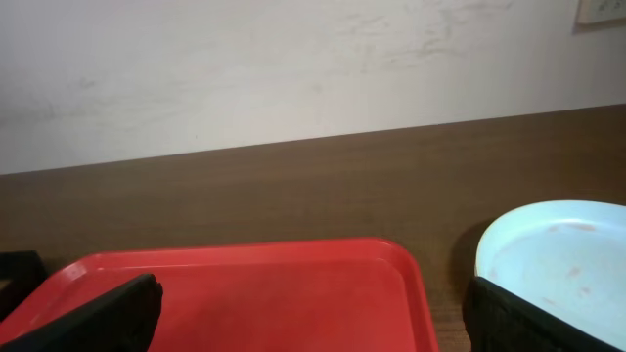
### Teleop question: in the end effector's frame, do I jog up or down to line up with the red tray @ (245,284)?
In the tool frame, pointing straight at the red tray @ (245,284) requires the gripper to move down.

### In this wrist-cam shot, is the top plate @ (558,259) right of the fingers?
yes

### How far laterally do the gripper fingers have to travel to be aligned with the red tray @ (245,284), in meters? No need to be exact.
Around 0.07 m left.

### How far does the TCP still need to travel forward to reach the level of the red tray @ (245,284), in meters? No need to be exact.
Close to 0.18 m.

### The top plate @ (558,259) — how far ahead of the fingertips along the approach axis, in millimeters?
Around 157 mm forward.

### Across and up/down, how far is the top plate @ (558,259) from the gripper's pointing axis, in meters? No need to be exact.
It's 0.22 m right and 0.12 m down in the gripper's frame.

